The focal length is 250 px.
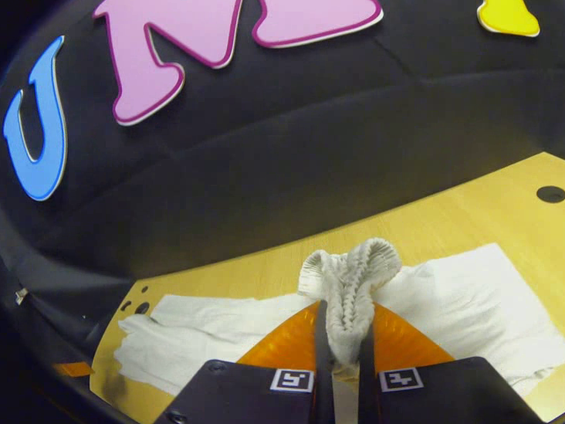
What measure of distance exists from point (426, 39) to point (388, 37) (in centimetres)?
7.2

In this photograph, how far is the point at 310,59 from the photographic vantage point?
309mm

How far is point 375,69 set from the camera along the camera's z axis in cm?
31.2

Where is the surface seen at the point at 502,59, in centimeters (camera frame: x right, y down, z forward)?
(40.6, -34.3, 24.3)

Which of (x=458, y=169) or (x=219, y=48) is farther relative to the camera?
(x=458, y=169)

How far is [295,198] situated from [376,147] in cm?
18.4

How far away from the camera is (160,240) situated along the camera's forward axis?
1.779 ft

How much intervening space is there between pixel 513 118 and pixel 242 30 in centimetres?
58.0

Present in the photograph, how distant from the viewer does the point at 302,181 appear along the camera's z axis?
0.440 metres

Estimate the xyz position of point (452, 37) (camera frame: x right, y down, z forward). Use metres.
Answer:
(0.272, -0.350, 0.247)

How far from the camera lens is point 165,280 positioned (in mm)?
610

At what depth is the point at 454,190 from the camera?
0.460 meters

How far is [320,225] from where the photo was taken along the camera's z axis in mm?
514

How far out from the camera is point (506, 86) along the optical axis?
0.278m

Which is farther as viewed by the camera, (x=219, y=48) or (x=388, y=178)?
(x=388, y=178)

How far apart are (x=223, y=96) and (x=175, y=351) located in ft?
1.444

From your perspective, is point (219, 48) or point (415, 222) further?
point (415, 222)

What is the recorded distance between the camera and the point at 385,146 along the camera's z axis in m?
0.394

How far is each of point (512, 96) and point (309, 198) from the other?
512mm

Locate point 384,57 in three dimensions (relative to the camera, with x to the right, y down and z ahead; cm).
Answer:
(14.6, -28.0, 29.5)

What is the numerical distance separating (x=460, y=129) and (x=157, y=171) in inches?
23.38
